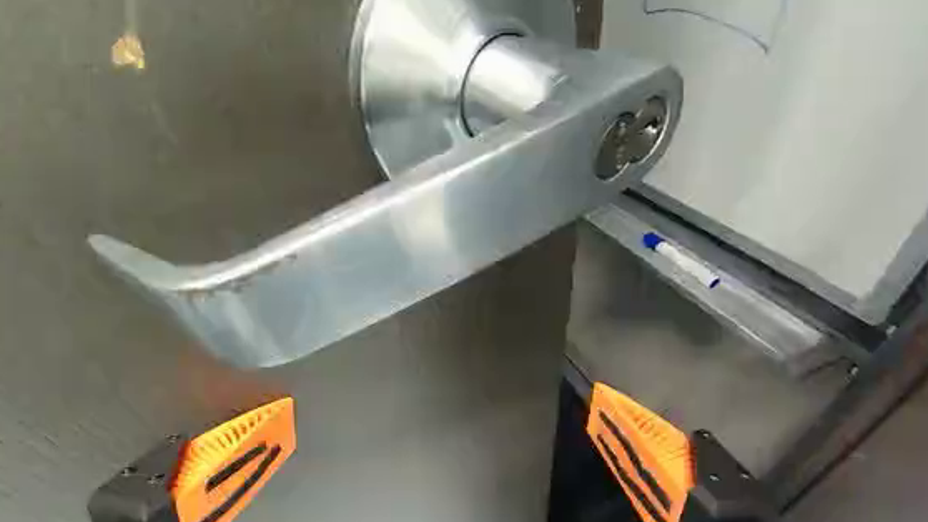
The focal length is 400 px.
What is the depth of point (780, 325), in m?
0.432
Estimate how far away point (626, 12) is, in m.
0.522
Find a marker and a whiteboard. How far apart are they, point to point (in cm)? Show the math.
Marker: at (692, 266), depth ≈ 51.7 cm
Whiteboard: at (795, 4), depth ≈ 34.8 cm
Difference in the image plane ≈ 22.6 cm
Depth difference = 51.7 - 34.8 = 16.9 cm
Distance = √(difference in the image plane² + depth difference²) = √(22.6² + 16.9²) = 28.2 cm
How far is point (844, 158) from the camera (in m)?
0.360
